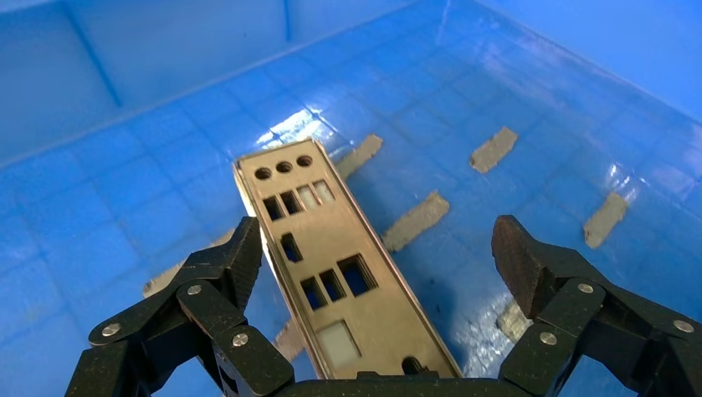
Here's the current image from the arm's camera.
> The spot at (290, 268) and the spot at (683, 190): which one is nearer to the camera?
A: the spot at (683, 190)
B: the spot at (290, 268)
B: the spot at (290, 268)
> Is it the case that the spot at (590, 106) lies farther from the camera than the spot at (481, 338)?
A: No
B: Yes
B: Yes
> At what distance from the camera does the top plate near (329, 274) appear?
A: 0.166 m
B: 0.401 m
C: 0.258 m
A: 0.166 m
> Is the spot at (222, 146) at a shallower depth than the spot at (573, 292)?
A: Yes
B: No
B: No
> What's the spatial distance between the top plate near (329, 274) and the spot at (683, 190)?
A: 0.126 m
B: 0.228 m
B: 0.228 m
